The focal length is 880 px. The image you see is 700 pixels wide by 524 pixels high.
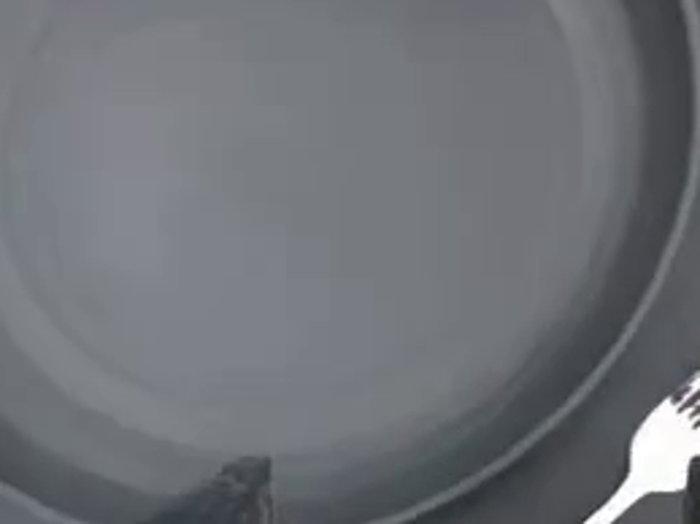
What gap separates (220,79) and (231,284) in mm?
67

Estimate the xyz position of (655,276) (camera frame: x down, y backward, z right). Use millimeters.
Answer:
(4, -229, 81)

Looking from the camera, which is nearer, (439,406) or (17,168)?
(439,406)

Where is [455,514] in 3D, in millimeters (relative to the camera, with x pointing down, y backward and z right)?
(73, -246, 30)

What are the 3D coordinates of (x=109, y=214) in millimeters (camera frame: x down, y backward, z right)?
(-14, -281, -74)

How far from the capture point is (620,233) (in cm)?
24.9

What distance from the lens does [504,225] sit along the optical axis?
0.262 metres

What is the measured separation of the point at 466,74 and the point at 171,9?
3.88 inches

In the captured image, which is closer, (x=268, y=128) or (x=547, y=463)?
(x=547, y=463)

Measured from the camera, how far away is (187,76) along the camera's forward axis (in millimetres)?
289

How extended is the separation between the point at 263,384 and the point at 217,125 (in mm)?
84

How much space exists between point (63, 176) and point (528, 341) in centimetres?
15.4

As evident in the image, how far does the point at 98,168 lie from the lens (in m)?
0.285

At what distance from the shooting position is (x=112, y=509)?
248 mm

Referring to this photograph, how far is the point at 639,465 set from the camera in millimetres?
242

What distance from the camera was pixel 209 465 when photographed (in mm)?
255

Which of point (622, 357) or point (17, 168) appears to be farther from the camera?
point (17, 168)

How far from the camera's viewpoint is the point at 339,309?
26.3 cm

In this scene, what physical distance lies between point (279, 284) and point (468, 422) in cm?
7.0

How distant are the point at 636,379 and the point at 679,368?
13 mm

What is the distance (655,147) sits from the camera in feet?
0.815
